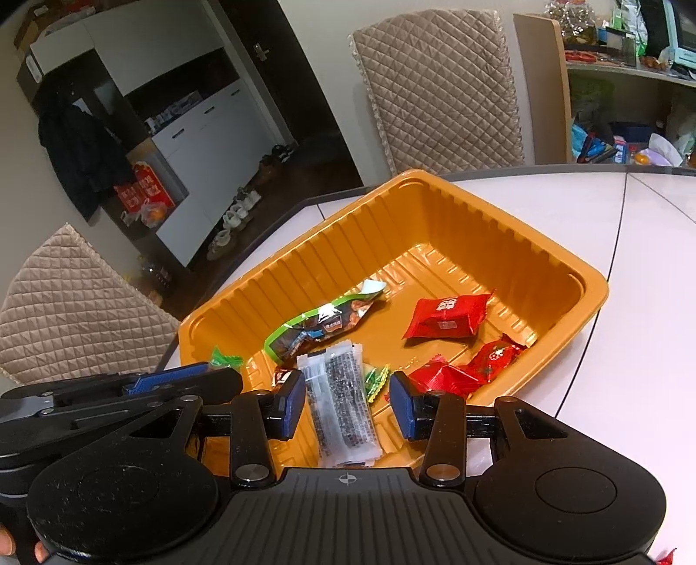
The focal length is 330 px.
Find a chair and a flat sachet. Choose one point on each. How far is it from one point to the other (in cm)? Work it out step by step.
Chair: pixel (439, 87), depth: about 74.7 cm
Flat sachet: pixel (343, 413), depth: about 20.6 cm
Gap across the image: about 72.1 cm
Depth gap = 74.7 - 20.6 = 54.1 cm
Distance = sqrt(gap across the image^2 + depth gap^2) = sqrt(72.1^2 + 54.1^2) = 90.1 cm
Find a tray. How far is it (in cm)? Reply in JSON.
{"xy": [304, 261], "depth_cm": 28.8}
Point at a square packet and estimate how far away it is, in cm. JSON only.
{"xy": [448, 322], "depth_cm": 22.3}
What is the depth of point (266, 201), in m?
2.317
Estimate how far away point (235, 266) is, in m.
0.434
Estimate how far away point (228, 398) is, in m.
0.164
